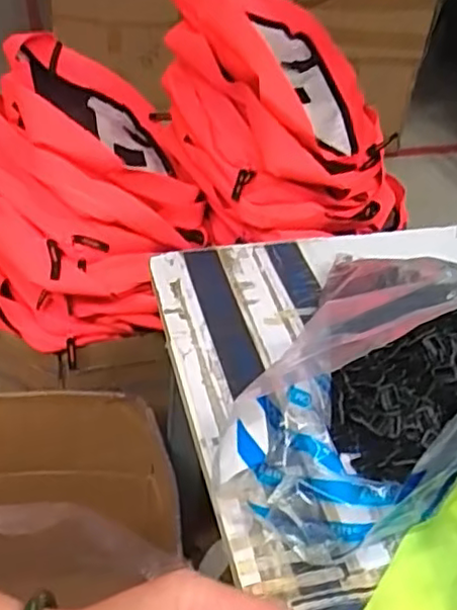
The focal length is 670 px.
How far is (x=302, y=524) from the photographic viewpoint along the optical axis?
1.501ft

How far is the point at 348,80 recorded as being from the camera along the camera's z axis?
109.9cm

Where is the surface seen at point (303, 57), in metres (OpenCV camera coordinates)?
(0.126, -0.418, 1.147)

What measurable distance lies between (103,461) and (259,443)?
0.644 meters

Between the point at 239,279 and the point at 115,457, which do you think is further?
the point at 115,457

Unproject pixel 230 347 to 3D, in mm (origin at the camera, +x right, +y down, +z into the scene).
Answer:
(1, 40, 638)

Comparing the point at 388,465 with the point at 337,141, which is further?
the point at 337,141

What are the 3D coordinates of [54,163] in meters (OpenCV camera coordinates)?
(-0.222, -0.180, 0.850)

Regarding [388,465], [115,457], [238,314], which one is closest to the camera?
[388,465]

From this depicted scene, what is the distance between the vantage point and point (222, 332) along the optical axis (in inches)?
25.77

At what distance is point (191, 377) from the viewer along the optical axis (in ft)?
1.941

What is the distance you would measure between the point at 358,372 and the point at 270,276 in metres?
0.183

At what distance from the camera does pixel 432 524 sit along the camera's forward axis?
1.638ft

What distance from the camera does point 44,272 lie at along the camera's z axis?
2.837ft

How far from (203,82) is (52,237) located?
0.334 meters

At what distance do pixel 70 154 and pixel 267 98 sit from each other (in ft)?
0.870

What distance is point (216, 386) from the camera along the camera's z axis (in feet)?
1.952

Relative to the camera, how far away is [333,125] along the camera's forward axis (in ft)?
3.505

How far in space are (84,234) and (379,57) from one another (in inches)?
86.96

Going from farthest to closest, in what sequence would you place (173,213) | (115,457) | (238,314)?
(115,457) > (173,213) > (238,314)

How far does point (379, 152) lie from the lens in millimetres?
1015

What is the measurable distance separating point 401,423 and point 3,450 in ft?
2.327

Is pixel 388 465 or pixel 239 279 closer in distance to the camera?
pixel 388 465
